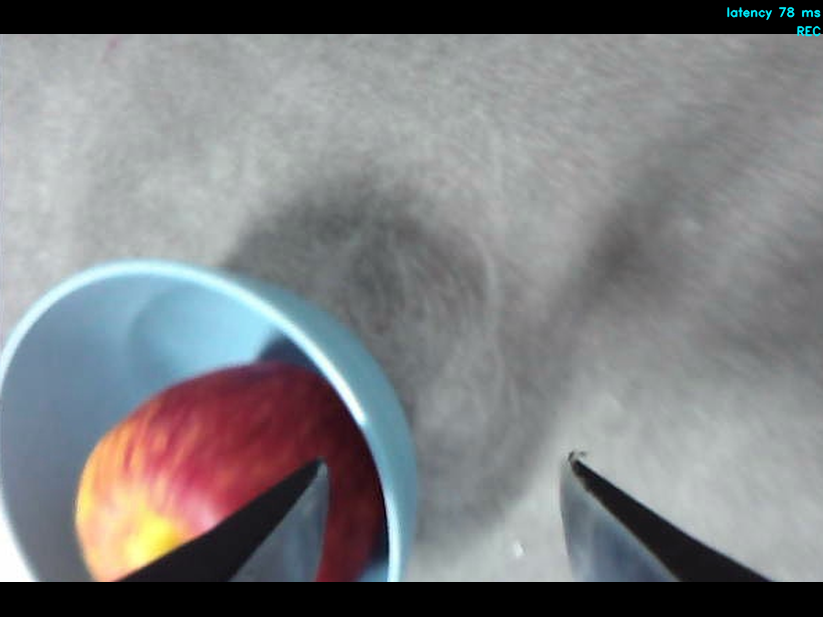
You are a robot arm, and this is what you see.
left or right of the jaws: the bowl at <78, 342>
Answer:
left
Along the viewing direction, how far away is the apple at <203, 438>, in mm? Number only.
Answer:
144
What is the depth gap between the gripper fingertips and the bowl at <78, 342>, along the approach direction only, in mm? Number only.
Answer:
53
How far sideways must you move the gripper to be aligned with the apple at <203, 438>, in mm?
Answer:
left 56
